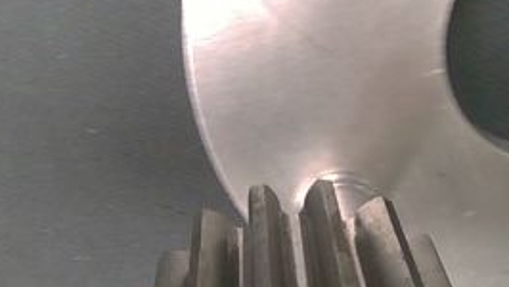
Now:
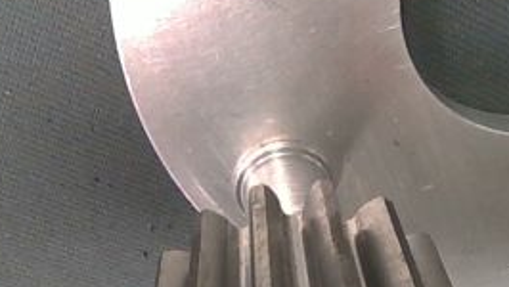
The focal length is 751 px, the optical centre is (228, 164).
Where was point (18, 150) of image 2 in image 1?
[99, 181]
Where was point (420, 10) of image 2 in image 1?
[461, 55]
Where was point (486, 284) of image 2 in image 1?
out of view
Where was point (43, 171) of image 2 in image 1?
[121, 200]
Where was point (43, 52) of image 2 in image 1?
[124, 96]
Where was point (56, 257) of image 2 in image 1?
[130, 277]
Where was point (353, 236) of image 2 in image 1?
on the gripper
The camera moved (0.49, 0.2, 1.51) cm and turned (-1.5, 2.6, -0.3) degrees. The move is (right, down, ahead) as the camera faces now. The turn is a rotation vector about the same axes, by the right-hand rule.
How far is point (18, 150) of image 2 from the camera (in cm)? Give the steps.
In image 1: (99, 181)
Lens distortion: small
Corrected for the turn = (99, 181) rotated by (1.5, -2.6, 0.3) degrees = (64, 161)
Parallax in x = 64 - 18 = 46 px
Pixels from centre = 64 - 228 = -164 px
Depth = (focal length · move right - pixels from centre · move ahead) / parallax = (751 · 0.49 - (-164) · 1.51) / 46 = (367.99 - (-247.64)) / 46 = 615.63 / 46 = 13.4 cm
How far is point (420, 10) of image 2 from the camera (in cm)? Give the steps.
In image 1: (461, 55)
Lens distortion: small
Corrected for the turn = (461, 55) rotated by (1.5, -2.6, 0.3) degrees = (426, 38)
Parallax in y = 38 - 10 = 28 px
Pixels from centre = 38 - 164 = -126 px
Depth = (focal length · move down - pixels from centre · move ahead) / parallax = (751 · 0.2 - (-126) · 1.51) / 28 = (150.2 - (-190.26)) / 28 = 340.46 / 28 = 12.2 cm
